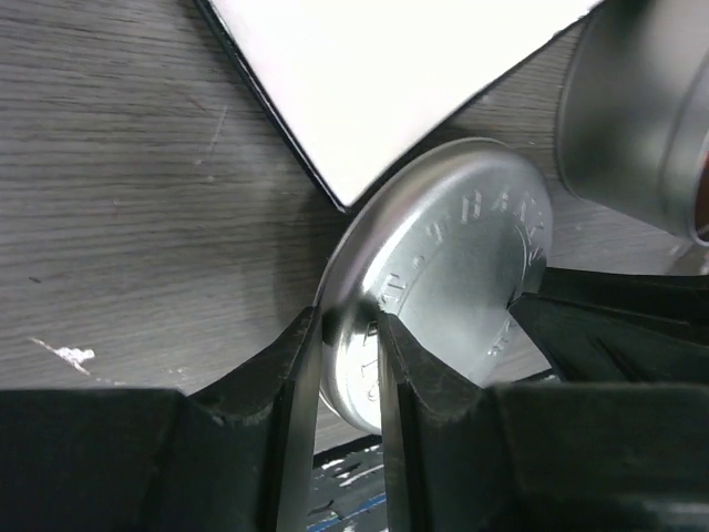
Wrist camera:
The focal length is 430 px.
Measure the surface at (69, 26) to the surface at (212, 257), straight line.
Options: 5.1 inches | 3.0 inches
Answer:
3.0 inches
Measure the surface at (162, 19) to the surface at (571, 371), straight line.
Options: 1.8 inches | 3.0 inches | 8.1 inches | 4.9 inches
Answer:
8.1 inches
Measure the surface at (51, 43) to the surface at (468, 206), straight line.
Options: 8.4 inches | 5.1 inches | 1.8 inches | 3.1 inches
Answer:
5.1 inches
Checking: how far is the surface at (571, 371) from my camera right now?
Options: 13.5 inches | 7.7 inches
Answer:
7.7 inches
Quick one: depth of the surface at (212, 257)?
Options: 1.7 inches | 6.1 inches | 3.2 inches
Answer:
6.1 inches
Tell me: the surface at (468, 206) or the surface at (162, 19), which is nearer the camera?
Options: the surface at (468, 206) | the surface at (162, 19)
Answer:
the surface at (162, 19)
